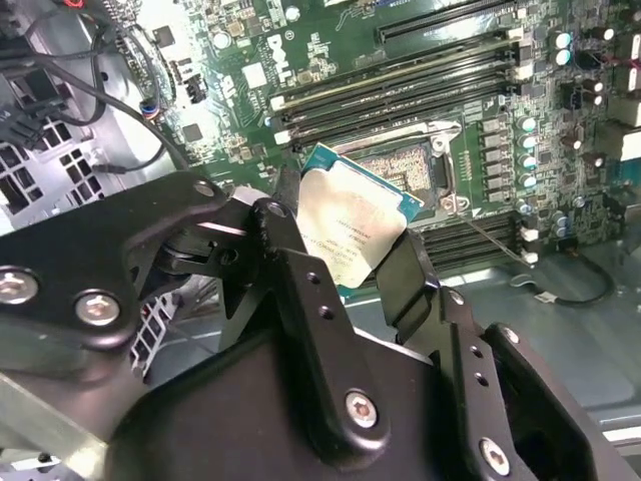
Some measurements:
<question>distance from camera to the surface at (158, 321) in centimetres? Digits only.</question>
<answer>32.6</answer>
<question>If you measured from the camera, would the surface at (390, 387) or the surface at (321, 112) be closer?</question>
<answer>surface at (390, 387)</answer>
<question>Of the surface at (403, 198) and the surface at (304, 67), which sits deeper in the scene?</question>
<answer>surface at (304, 67)</answer>
<question>From the viewpoint of this shot, is the surface at (285, 83) under 56 cm away? Yes or no?</question>
<answer>yes</answer>
